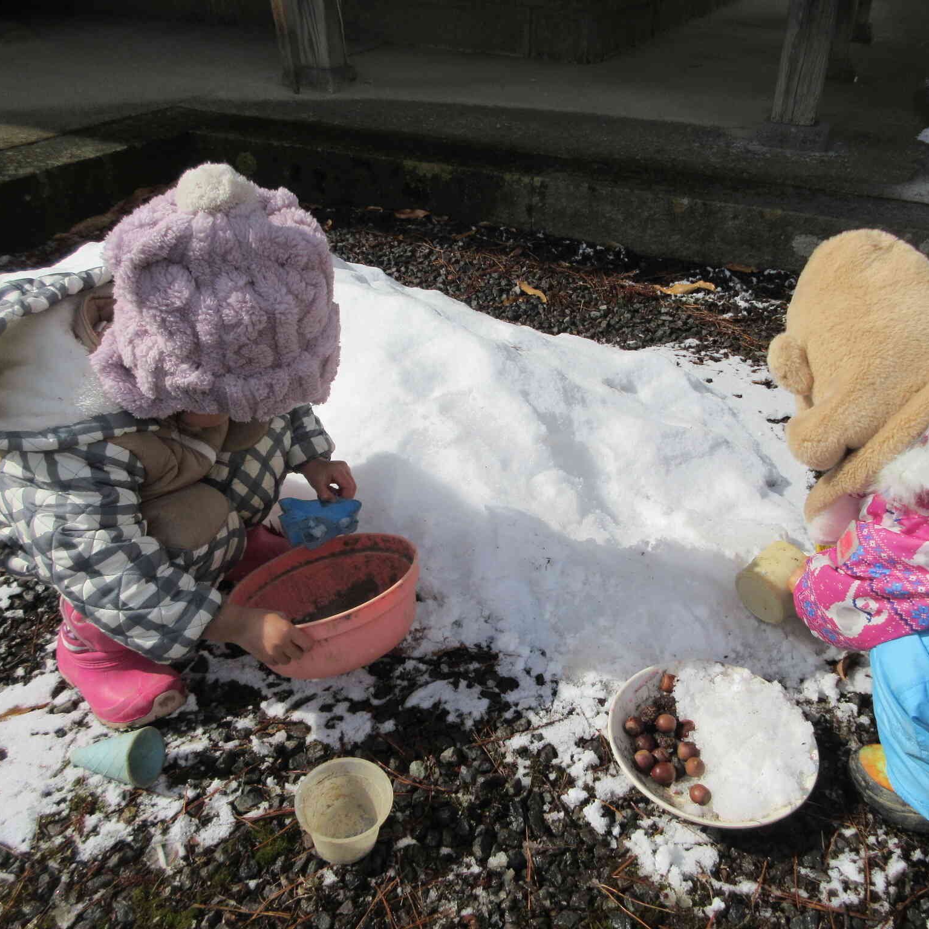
* **deeper of the white plastic bowl at (683,785) and the pink plastic bowl at (339,585):** The pink plastic bowl.
* **the pile of acorn at (665,742) est. width:** 0.067 m.
* **estimated width of the pink rubber boot at (114,675):** 0.070 m.
* **the lavender knit hat at (218,301)_width:** 0.193 m.
* **estimated width of the pink plastic bowl at (339,585):** 0.197 m.
* **farther of the pink rubber boot at (114,675) and the tan fleece hat at (874,363):** The pink rubber boot.
